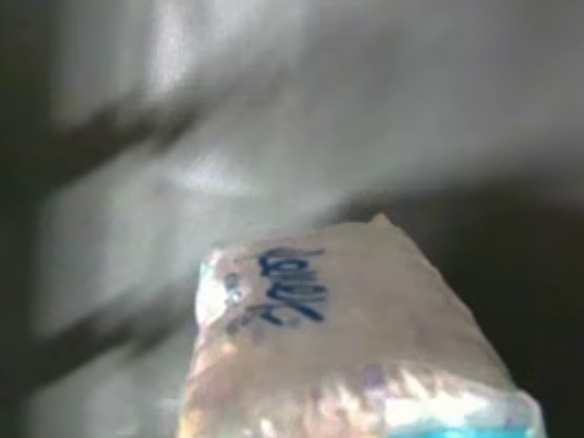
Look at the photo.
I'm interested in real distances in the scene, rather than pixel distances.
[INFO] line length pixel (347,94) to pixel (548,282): 4 cm.
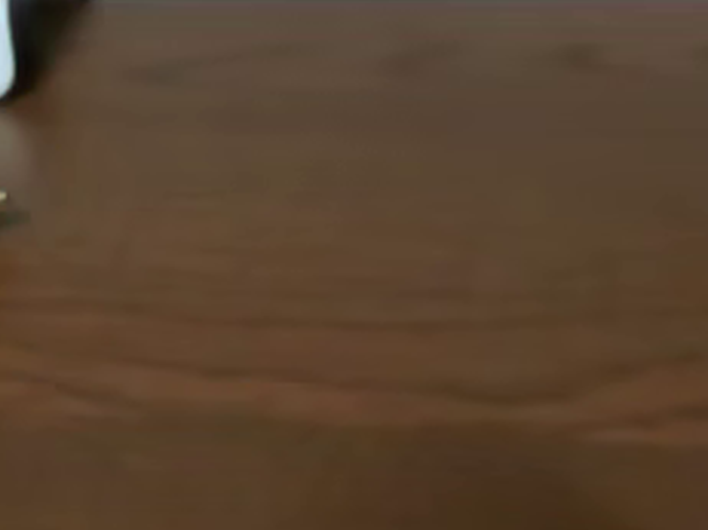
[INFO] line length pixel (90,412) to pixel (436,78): 27 cm.
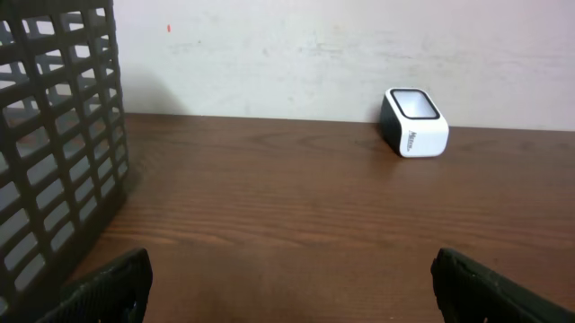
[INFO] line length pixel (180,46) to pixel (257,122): 20 cm.
